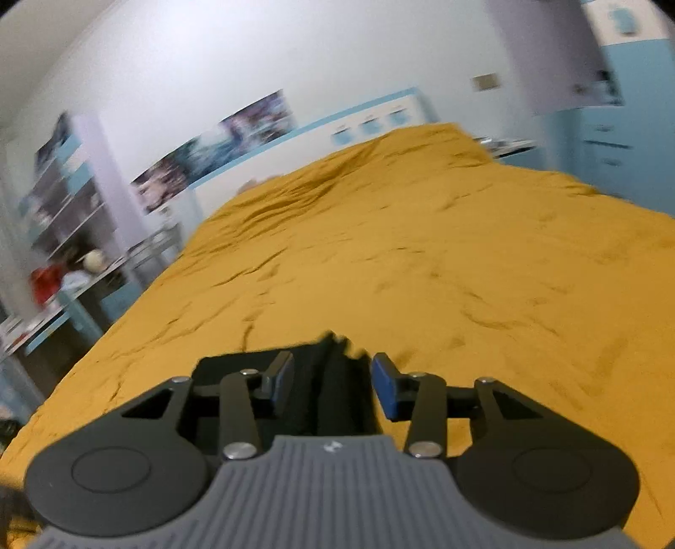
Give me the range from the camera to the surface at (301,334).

The surface at (301,334) sits about 18.8in away.

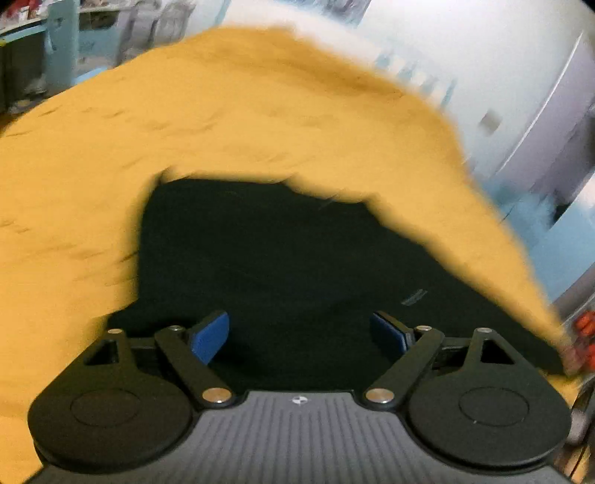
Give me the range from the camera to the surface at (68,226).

The surface at (68,226) sits about 9.0in away.

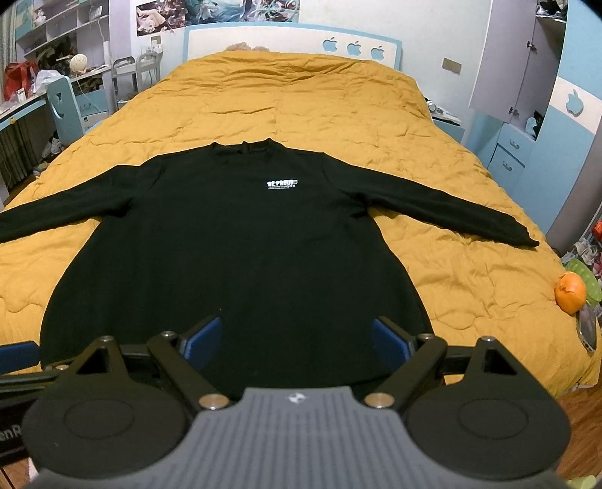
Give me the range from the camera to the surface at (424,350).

The surface at (424,350) sits about 3.2in away.

